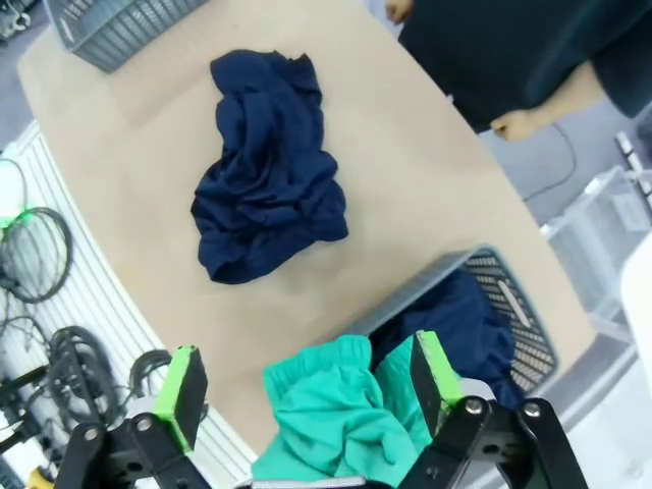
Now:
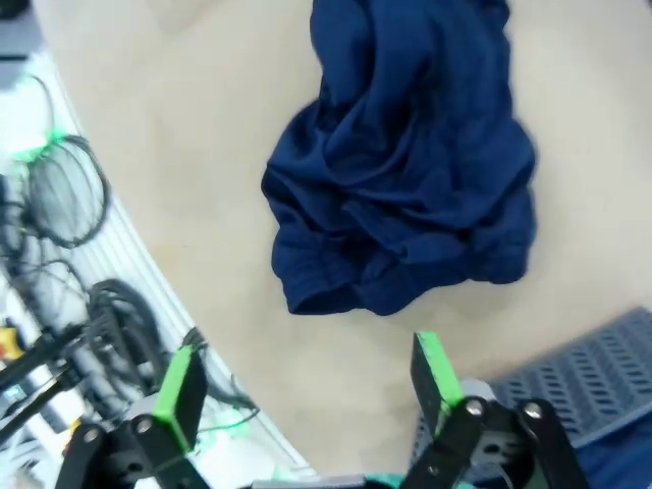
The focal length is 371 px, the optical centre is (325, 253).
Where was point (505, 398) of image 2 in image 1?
[361, 323]
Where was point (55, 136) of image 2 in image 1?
[26, 207]
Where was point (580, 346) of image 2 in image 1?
[412, 286]
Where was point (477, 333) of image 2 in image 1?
[333, 288]
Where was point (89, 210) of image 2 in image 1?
[52, 269]
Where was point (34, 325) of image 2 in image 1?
out of view
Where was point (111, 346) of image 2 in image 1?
[69, 388]
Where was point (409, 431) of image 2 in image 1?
hidden
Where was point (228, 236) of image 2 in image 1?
[170, 250]
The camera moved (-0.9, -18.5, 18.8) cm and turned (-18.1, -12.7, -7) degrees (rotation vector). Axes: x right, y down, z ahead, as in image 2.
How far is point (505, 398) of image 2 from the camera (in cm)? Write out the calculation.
Match in image 1: (361, 323)
Lens distortion: too large to triangulate
Depth ≈ 29.9 cm
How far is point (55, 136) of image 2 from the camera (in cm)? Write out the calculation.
Match in image 1: (26, 207)
Lens distortion: too large to triangulate
Depth ≈ 54.1 cm
